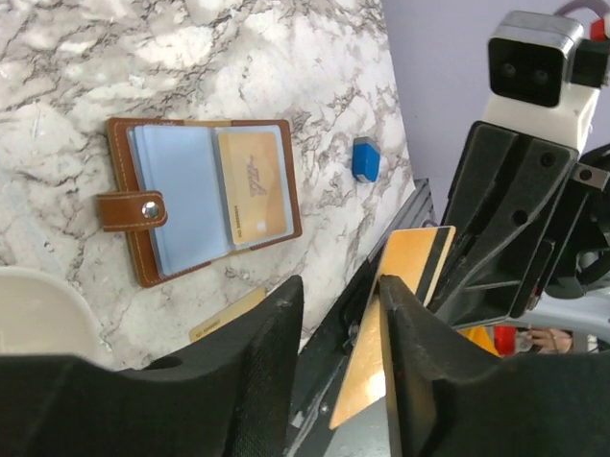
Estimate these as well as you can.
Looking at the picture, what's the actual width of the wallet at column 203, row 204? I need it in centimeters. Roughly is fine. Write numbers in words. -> Ten centimetres.
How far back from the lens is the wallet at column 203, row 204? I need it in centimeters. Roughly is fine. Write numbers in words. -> Twenty-nine centimetres.
